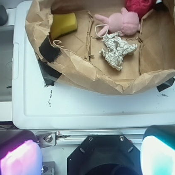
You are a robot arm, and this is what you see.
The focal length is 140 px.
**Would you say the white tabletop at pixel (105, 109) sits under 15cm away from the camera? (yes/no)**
no

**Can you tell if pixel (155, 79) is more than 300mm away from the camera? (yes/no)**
no

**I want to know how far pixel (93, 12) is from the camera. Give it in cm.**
about 30.2cm

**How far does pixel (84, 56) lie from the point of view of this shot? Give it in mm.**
about 287mm

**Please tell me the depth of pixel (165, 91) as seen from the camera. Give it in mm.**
about 283mm

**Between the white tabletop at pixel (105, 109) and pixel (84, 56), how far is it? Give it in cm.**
about 11.5cm

